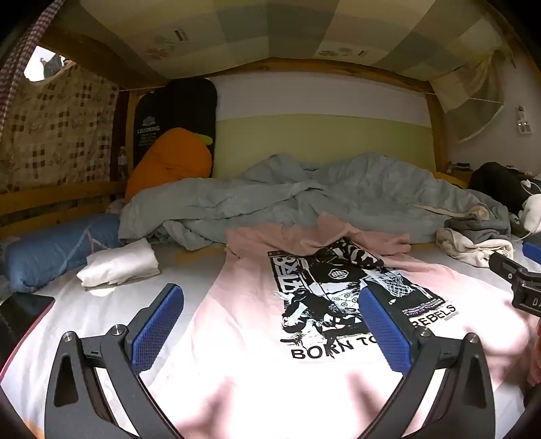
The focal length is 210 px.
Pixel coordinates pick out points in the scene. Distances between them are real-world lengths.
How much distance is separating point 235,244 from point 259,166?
55.4cm

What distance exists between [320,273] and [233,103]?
1.02 metres

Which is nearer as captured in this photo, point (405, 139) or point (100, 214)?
point (100, 214)

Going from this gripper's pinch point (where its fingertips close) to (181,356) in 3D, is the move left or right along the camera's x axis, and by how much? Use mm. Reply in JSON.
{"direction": "left", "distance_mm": 90}

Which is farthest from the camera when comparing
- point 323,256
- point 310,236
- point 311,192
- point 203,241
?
point 311,192

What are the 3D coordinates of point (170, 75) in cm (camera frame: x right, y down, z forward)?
(-53.8, -81.5, 81.5)

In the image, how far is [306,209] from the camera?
0.60 metres

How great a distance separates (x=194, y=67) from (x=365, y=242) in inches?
43.09

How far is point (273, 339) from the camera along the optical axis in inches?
8.02

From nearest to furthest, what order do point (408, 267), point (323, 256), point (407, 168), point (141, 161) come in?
point (408, 267) < point (323, 256) < point (407, 168) < point (141, 161)

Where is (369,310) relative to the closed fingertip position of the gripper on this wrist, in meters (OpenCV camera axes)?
(0.053, 0.010, -0.037)

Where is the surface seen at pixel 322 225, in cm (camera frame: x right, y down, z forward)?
(13.3, -0.1, 50.7)

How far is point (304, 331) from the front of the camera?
0.21 metres

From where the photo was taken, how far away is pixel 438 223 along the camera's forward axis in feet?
1.55

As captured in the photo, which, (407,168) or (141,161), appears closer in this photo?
(407,168)

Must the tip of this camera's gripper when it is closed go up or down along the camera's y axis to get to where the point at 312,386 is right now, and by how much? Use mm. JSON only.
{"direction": "down", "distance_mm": 103}

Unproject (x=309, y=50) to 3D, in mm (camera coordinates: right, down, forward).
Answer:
(201, -877, 749)

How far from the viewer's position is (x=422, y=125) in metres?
1.00

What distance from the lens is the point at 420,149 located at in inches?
40.57

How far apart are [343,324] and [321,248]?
248 millimetres

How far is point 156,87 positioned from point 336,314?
1.38 metres

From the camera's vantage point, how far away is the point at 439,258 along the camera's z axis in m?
0.36

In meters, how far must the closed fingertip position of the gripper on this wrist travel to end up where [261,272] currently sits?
0.27

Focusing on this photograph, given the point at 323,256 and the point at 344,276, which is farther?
the point at 323,256

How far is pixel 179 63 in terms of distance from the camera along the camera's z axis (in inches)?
28.02

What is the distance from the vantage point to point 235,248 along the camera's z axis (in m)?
0.50

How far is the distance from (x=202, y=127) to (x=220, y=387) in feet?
3.62
